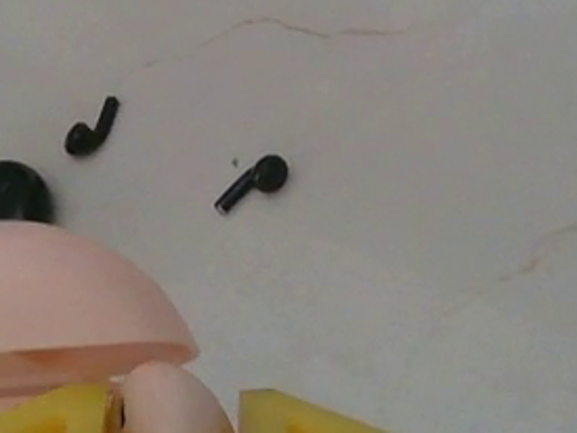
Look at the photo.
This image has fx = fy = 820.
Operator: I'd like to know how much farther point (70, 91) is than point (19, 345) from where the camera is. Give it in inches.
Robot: Approximately 11.5 in
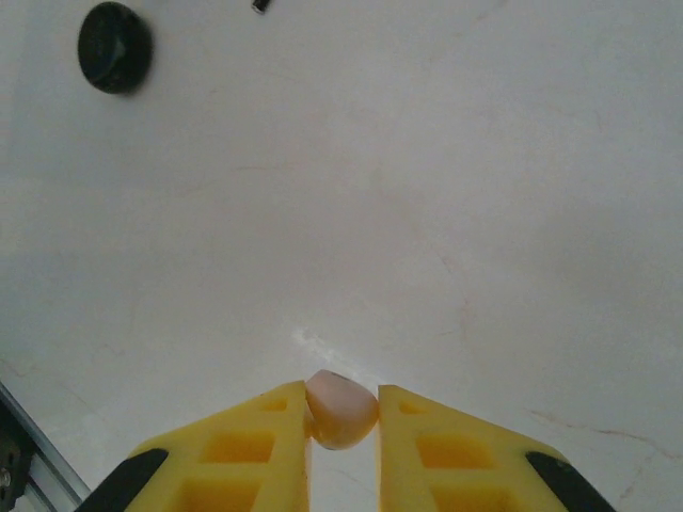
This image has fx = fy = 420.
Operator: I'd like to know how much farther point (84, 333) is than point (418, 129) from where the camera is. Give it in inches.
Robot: Approximately 4.6 in
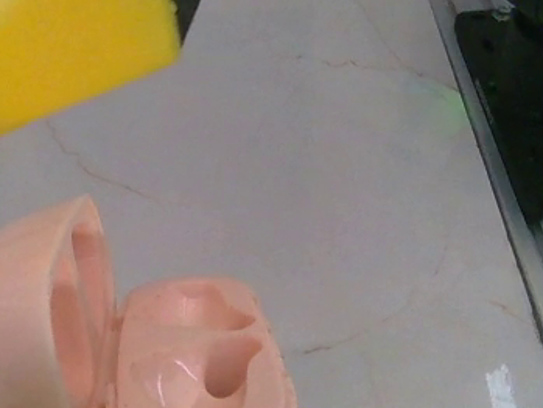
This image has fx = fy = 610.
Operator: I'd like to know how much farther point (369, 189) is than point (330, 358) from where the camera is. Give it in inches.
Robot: Approximately 2.9 in
